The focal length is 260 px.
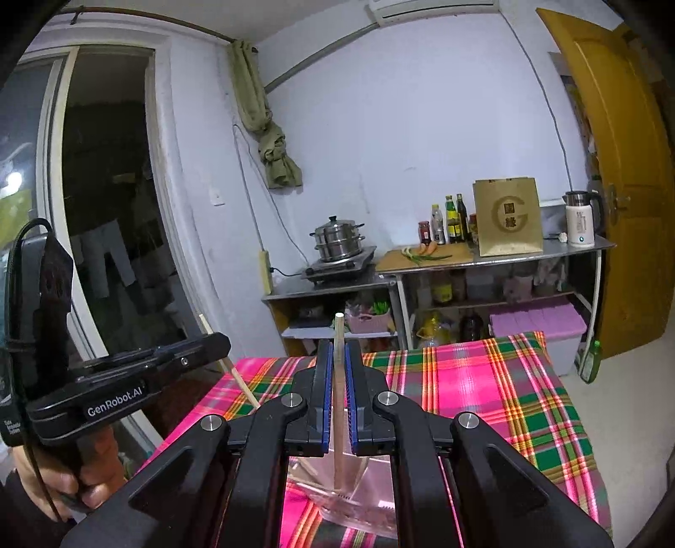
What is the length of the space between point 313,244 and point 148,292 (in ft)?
7.227

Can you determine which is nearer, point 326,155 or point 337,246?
point 337,246

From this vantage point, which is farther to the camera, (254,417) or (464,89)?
(464,89)

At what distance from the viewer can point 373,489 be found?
0.695 feet

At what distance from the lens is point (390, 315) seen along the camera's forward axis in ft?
4.005

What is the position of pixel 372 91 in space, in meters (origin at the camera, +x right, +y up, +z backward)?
(0.217, 1.133, -1.221)

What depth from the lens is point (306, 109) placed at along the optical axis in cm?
139.9

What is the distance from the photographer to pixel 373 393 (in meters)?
0.083

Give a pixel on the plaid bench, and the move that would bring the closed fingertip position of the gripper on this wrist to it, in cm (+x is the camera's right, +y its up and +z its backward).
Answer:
(485,401), offset (25.1, -16.2, -22.2)

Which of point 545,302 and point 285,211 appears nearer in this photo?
point 545,302

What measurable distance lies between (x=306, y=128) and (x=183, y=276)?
1.161 meters

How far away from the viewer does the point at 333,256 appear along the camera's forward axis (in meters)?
1.341

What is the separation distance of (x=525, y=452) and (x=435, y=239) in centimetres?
128.5

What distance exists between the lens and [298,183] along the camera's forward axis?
1.576 metres

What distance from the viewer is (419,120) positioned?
3.943ft

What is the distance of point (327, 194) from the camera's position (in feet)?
5.144

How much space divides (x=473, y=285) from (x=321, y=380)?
141.9 centimetres

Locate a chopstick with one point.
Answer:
(338,401)

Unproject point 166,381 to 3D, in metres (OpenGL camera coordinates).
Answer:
(-0.086, -0.050, -0.104)
